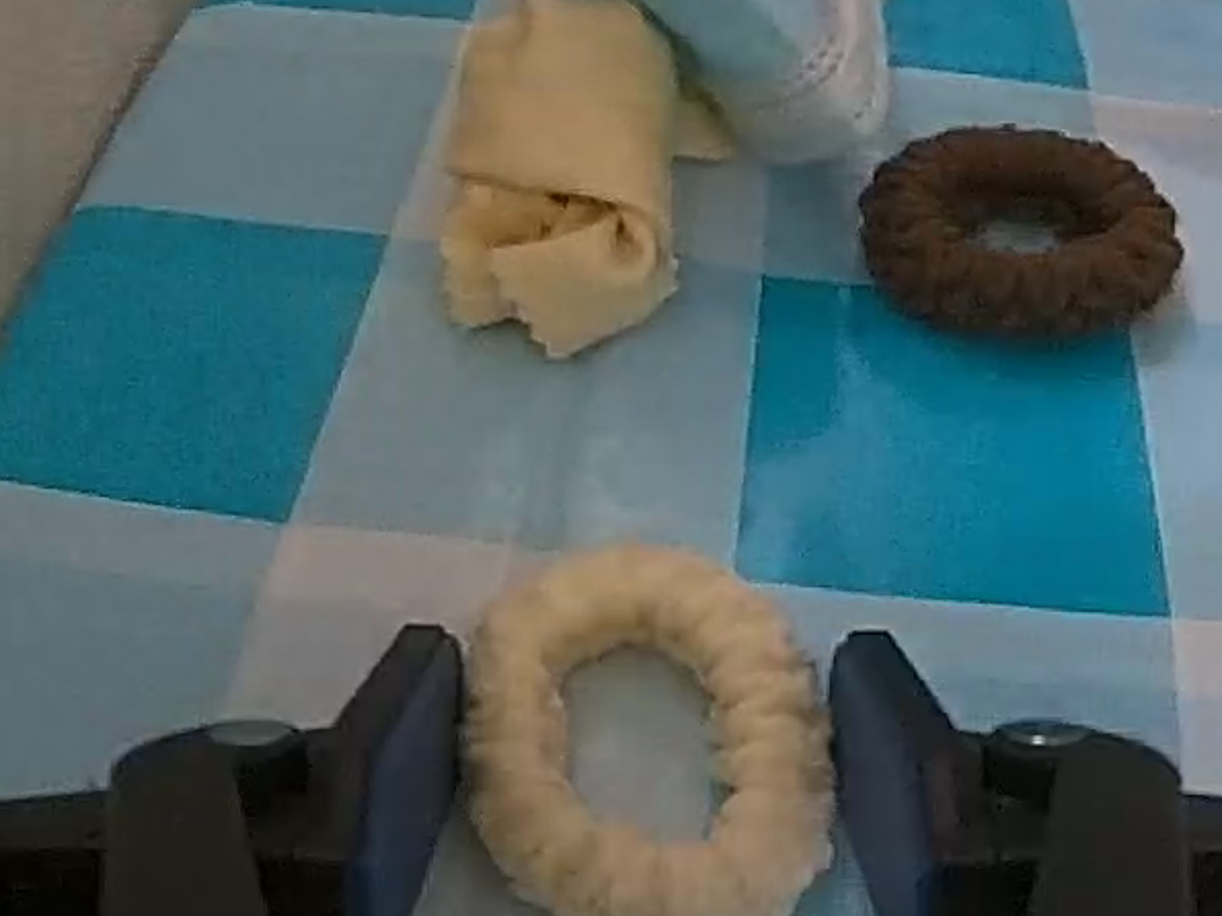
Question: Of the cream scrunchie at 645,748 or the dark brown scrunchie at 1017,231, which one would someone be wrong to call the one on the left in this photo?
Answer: the dark brown scrunchie

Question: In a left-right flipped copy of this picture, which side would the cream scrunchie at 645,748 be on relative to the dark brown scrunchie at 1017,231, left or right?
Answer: right

